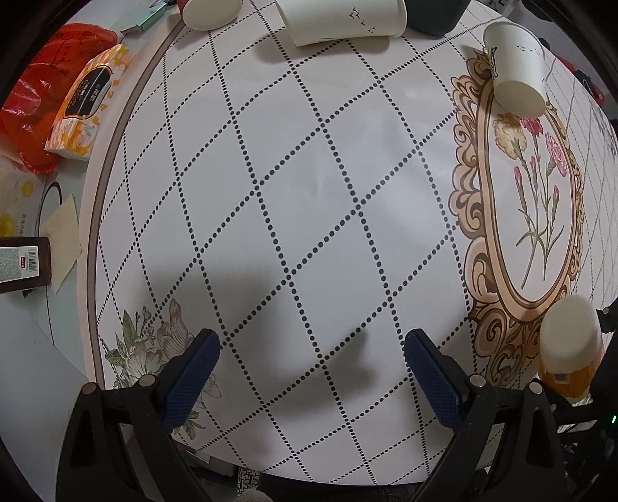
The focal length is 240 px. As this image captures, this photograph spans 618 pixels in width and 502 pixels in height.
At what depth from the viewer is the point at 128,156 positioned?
0.153m

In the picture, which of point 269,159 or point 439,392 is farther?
point 269,159

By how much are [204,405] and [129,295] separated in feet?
0.375

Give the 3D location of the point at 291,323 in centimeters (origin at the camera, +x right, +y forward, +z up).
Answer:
(-1.3, 15.1, -4.1)

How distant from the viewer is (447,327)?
0.471 ft

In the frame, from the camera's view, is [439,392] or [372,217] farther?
[372,217]

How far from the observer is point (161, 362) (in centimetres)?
16.1

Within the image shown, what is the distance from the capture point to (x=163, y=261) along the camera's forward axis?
0.155 metres

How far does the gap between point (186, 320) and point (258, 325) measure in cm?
5.9

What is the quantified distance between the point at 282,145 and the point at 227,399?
19.5 cm

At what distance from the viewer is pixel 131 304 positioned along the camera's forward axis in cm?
16.0

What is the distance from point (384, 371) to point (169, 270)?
0.173 m

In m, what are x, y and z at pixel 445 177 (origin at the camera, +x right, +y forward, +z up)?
(0.094, 0.137, 0.058)

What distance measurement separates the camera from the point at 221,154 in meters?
0.148

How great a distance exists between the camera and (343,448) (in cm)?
15.4

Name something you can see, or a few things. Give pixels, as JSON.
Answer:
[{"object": "tissue pack", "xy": [87, 100]}, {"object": "white paper cup", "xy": [518, 67]}]

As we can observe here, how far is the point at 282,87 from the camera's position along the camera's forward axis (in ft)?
0.464
